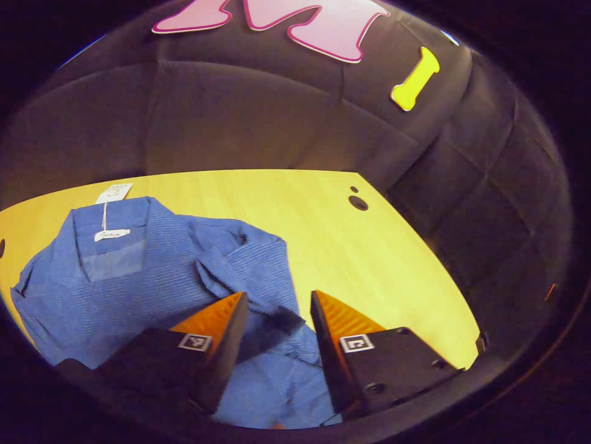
- What distance separates the surface at (388, 108) from the camera? Answer in a sentence.
- The surface at (388, 108) is at a depth of 327 mm.
- Is the surface at (228, 338) or the surface at (194, 130) the nearer one? Answer in a sentence.
- Comparing the surface at (228, 338) and the surface at (194, 130), the smaller distance from the camera belongs to the surface at (228, 338).
- Estimate depth: the surface at (337, 152). Answer in a sentence.
- The scene depth at the surface at (337, 152) is 412 mm.
- Can you measure the surface at (156, 174) to the surface at (194, 130)? Answer in a sentence.
- Taking depth into account, the surface at (156, 174) and the surface at (194, 130) are 114 mm apart.
- Of the surface at (368, 356) and the surface at (193, 129), which sits deeper in the scene? Answer in a sentence.
- Ranking the surface at (368, 356) and the surface at (193, 129) by depth, the farther comes out as the surface at (193, 129).
- Where along the depth axis is the surface at (156, 174), counting from the camera? Answer in a sentence.
- Seen from the camera, the surface at (156, 174) lies at a depth of 272 mm.
- How far is it from the surface at (193, 129) over to the surface at (368, 356)? Answer in a sentence.
- The segment joining the surface at (193, 129) and the surface at (368, 356) has a length of 342 mm.
